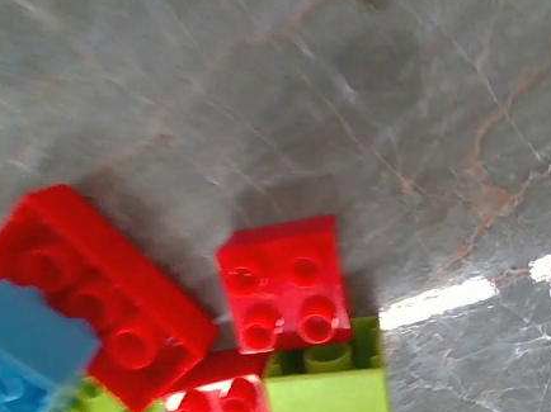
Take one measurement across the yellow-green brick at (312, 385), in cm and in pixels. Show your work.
True size: about 3.1 cm
Edge pixels: (265, 391), (385, 376)
Size in pixels = sqrt((385 - 265)^2 + (391 - 376)^2) = 121 px
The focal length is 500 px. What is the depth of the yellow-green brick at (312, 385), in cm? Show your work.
Depth = focal length * true size / size in pixels = 500 * 3.1 / 121 = 12.8 cm
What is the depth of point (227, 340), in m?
0.161
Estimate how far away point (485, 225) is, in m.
0.139
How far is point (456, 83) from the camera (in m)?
0.128
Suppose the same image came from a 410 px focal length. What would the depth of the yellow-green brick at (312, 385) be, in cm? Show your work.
Depth = focal length * true size / size in pixels = 410 * 3.1 / 121 = 10.5 cm
